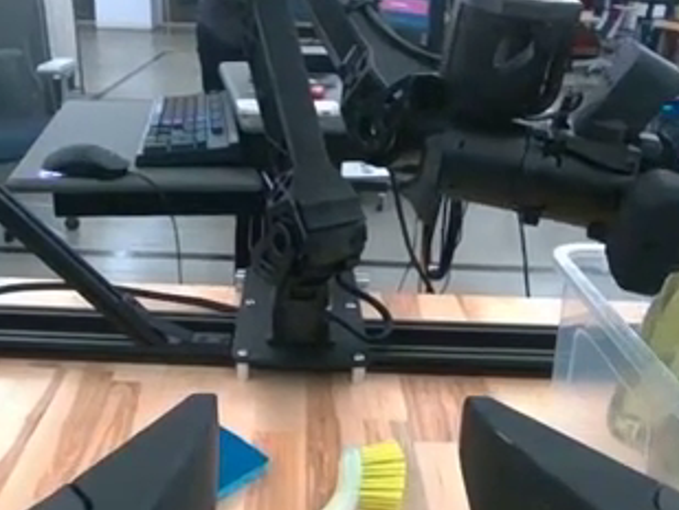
Estimate the camera's range to pixel <554, 471>.
(A) 5.4 cm
(B) 7.9 cm
-> (B)
camera to pixel <282, 280> longer than camera to pixel <196, 412>?
(A) Yes
(B) No
-> (A)
Which is the more faraway one, pixel <405, 84> or pixel <183, 198>?
(A) pixel <405, 84>
(B) pixel <183, 198>
-> (B)
what is distance of pixel <506, 348> to the camera
(A) 15.2 cm
(B) 157.1 cm
(C) 33.1 cm
(D) 72.1 cm
-> (D)
Report the depth value at pixel <385, 385>.
(A) 26.6 cm
(B) 42.1 cm
(C) 66.8 cm
-> (C)
